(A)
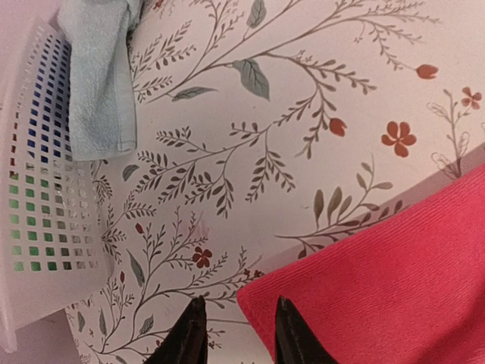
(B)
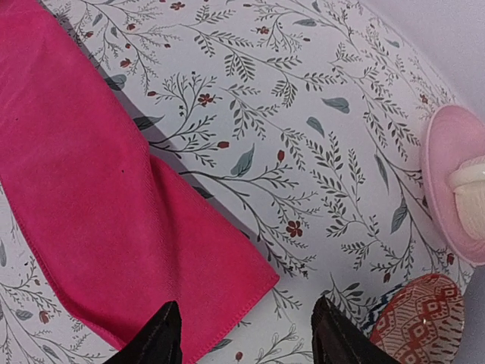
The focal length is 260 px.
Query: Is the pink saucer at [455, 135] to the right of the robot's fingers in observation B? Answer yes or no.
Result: Yes.
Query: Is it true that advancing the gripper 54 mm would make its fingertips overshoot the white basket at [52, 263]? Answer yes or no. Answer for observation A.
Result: Yes.
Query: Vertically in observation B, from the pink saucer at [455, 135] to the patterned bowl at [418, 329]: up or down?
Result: Down.
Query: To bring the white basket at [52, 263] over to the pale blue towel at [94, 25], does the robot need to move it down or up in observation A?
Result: Up.
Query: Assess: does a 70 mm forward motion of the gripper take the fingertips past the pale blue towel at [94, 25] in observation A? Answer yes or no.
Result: No.
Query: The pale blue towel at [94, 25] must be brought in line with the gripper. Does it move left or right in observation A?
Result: Right.
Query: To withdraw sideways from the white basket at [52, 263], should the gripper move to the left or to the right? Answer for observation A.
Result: Right.
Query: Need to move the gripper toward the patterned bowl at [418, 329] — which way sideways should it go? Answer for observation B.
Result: Right.
